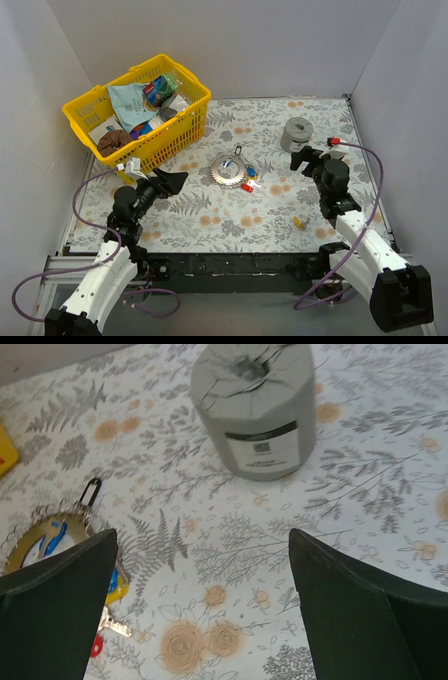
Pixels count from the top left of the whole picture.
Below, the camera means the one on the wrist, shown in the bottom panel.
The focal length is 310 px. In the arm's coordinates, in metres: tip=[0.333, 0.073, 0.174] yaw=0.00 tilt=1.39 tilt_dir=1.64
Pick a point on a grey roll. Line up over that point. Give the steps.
Grey roll: at (259, 393)
Going straight down, the gripper lands at: (257, 597)
Offset right in the image ≈ 0.031 m
Offset up in the image ≈ 0.136 m
Image right, in the arm's axes = (cos(yaw), sin(yaw)) = (cos(0.00), sin(0.00)) = (1.000, 0.000)
Image up, in the arm's axes = (-sin(yaw), cos(yaw)) = (0.000, 1.000)
Move = offset right × image right + offset up × image up = 0.031 × (1.000, 0.000) + 0.136 × (0.000, 1.000) = (0.031, 0.136) m
Target = tip + move = (0.333, 0.073) + (0.031, 0.136) = (0.364, 0.209) m
Length of the move = √(0.031² + 0.136²) = 0.139 m
Lined up before moving (within 0.02 m)? 0.139 ≥ 0.02, so no
